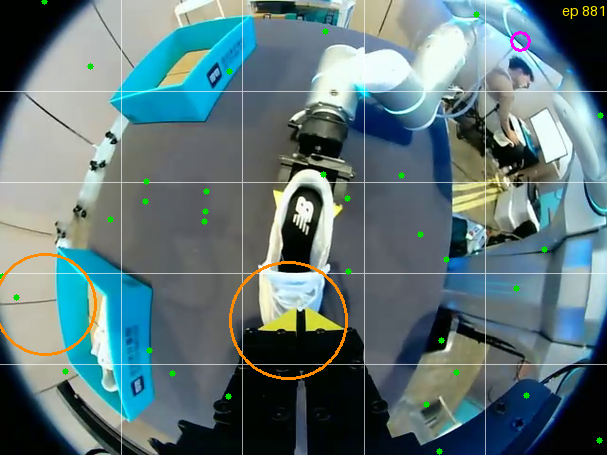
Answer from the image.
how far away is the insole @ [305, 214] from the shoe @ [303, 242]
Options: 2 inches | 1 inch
2 inches

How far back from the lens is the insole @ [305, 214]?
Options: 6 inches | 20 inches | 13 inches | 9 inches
13 inches

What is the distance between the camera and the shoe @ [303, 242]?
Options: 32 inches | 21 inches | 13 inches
13 inches

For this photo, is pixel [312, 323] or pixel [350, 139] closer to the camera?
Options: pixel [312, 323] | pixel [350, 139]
pixel [312, 323]

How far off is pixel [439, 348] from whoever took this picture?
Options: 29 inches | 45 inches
29 inches

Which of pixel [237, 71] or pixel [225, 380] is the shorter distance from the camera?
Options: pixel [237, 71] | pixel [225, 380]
pixel [225, 380]

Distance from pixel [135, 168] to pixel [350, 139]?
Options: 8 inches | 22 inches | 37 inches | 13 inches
22 inches

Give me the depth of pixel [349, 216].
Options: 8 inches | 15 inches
15 inches

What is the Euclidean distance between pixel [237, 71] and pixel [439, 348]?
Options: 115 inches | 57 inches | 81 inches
57 inches

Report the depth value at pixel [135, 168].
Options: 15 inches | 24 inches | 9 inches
15 inches

